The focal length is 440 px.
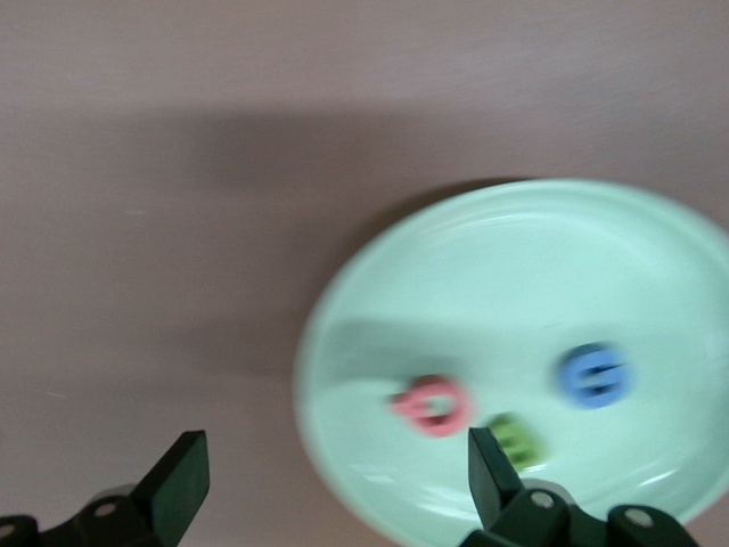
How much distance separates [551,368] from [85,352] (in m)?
0.239

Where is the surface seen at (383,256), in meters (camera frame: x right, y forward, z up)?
(0.007, 0.183, 0.008)

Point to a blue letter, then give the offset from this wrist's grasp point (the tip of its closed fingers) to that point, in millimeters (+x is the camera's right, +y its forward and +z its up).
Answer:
(592, 376), offset (116, 40, 13)

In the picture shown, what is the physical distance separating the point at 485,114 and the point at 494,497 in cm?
13.8

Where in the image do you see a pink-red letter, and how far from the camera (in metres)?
[431, 406], 0.219 metres

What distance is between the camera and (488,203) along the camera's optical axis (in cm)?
17.1

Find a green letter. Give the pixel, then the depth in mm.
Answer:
(515, 440), 218 mm

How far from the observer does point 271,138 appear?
0.187 m

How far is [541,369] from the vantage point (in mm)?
208

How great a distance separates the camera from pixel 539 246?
0.616 feet

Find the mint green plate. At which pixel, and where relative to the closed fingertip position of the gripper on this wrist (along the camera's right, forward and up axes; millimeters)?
(513, 274), offset (75, 30, 60)

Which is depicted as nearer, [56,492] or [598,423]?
[598,423]

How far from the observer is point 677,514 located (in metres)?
0.204

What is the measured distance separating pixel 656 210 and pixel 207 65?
0.601ft

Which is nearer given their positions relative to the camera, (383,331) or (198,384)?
(383,331)

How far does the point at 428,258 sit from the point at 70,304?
183 mm

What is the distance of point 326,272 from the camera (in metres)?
0.205

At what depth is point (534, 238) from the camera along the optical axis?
18.6 cm

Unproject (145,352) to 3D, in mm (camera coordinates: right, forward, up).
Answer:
(-116, 229, -40)

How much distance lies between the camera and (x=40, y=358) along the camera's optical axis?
23.7cm

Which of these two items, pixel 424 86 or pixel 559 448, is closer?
pixel 424 86
